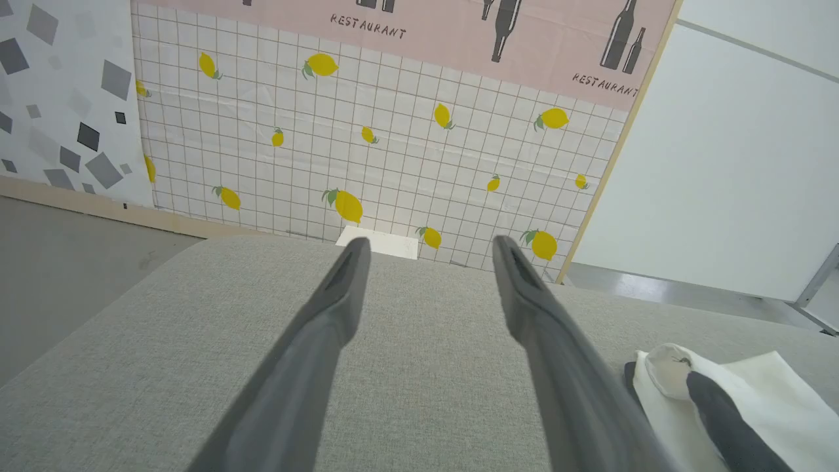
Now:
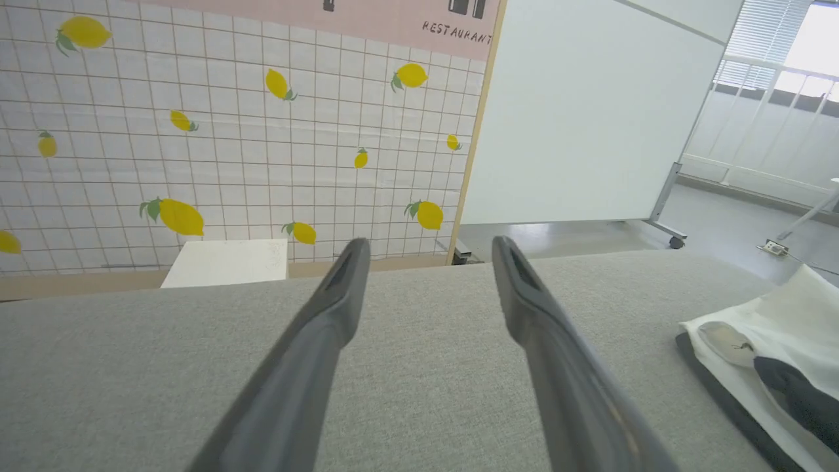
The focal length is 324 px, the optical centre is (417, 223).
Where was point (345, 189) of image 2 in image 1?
[474, 207]
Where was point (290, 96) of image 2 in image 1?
[449, 125]
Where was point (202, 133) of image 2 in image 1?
[379, 146]
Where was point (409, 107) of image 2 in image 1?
[546, 145]
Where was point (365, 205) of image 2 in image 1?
[487, 224]
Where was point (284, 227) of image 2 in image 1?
[418, 229]
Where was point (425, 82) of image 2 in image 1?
[565, 125]
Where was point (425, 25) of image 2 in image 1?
[575, 76]
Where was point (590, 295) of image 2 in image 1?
[700, 334]
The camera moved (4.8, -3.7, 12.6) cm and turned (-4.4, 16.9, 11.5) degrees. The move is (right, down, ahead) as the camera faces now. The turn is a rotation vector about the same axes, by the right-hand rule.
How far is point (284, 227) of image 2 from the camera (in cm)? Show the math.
Match in image 1: (418, 229)
Lens distortion: small
Corrected for the turn = (418, 229) rotated by (4.4, -16.9, -11.5) degrees = (319, 213)
Disparity in x = 319 − 284 = 35 px
Pixels from centre = 319 − 417 = -98 px
Depth = (focal length × move right − pixels from centre × move ahead) / disparity = (324 × 4.8 − (-98) × 12.6) / 35 = (1555.2 − (-1234.8)) / 35 = 2790 / 35 = 79.7 cm
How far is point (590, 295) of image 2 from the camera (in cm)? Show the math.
Match in image 1: (700, 334)
Lens distortion: too large to triangulate
Depth by eye ≈ 37.2 cm
